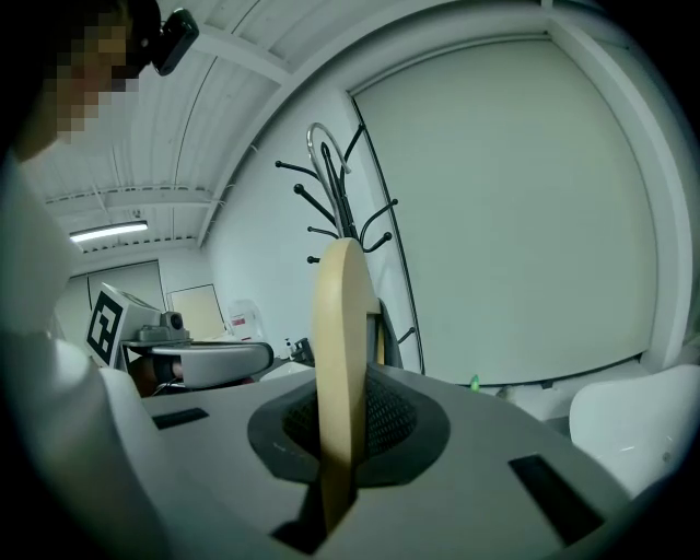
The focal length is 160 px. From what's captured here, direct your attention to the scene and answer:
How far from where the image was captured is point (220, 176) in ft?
4.987

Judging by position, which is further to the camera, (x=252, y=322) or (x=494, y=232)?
(x=252, y=322)

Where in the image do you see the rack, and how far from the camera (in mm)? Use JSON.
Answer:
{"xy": [341, 206], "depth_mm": 460}

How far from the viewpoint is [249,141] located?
110.6cm

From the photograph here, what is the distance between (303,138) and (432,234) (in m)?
1.050

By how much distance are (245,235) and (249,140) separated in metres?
0.935

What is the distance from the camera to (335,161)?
824 mm

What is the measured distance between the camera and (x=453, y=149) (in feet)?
1.971

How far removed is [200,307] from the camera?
262.7cm

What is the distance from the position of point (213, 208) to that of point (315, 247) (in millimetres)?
2179

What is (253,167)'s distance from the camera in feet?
4.279

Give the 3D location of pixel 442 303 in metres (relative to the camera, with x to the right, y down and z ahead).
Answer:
(0.466, 0.125, 0.778)

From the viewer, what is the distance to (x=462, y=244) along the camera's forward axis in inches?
26.61

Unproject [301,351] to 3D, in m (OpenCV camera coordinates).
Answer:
(-0.355, 0.517, 1.095)

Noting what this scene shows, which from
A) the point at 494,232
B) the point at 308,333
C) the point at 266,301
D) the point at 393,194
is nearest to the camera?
the point at 494,232

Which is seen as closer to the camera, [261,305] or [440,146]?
[440,146]

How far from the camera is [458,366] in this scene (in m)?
0.770

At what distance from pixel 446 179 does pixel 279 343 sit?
180.1 cm
